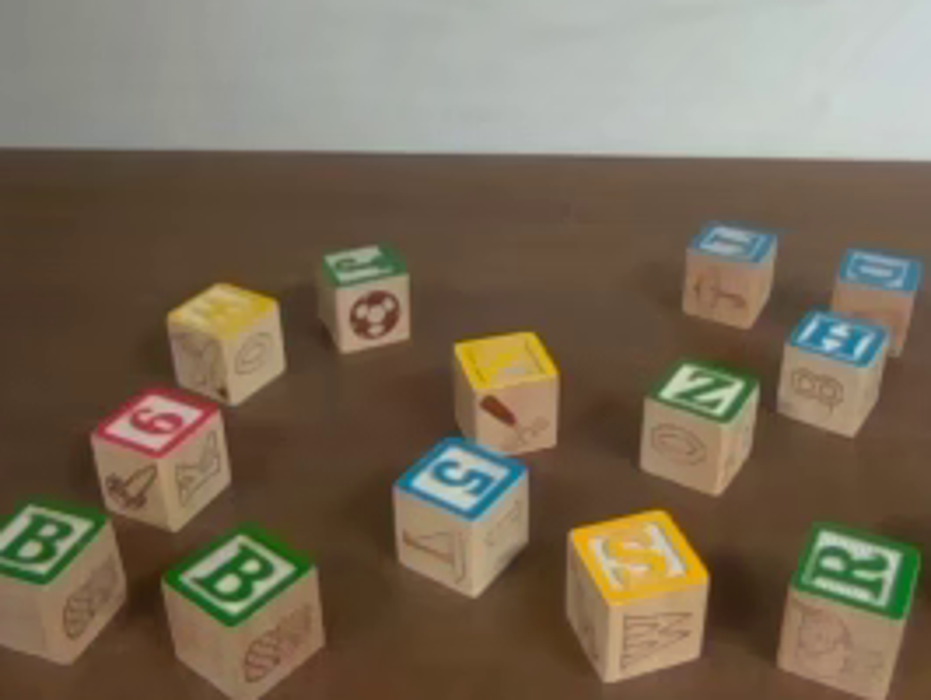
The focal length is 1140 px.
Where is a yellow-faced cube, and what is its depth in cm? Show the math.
Position in the image: (225, 337)
Opposite edges: (225, 285), (225, 400)
Span in pixels = 400 - 285 = 115 px
Physical span: about 4.5 cm
Depth = focal length * physical span / span in pixels = 1140 * 4.5 / 115 = 44.6 cm
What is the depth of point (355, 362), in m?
0.45
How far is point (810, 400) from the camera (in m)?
0.41
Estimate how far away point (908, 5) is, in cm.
58.5
